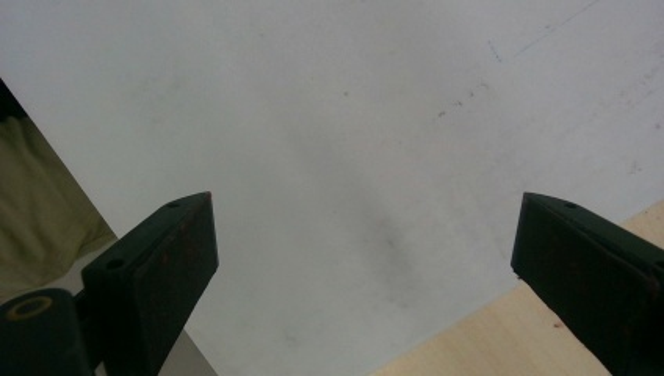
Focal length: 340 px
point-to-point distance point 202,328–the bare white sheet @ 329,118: 0.15 metres.
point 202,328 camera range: 0.21 metres.
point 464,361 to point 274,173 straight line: 0.18 metres.
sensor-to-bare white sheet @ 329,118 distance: 0.20 metres.
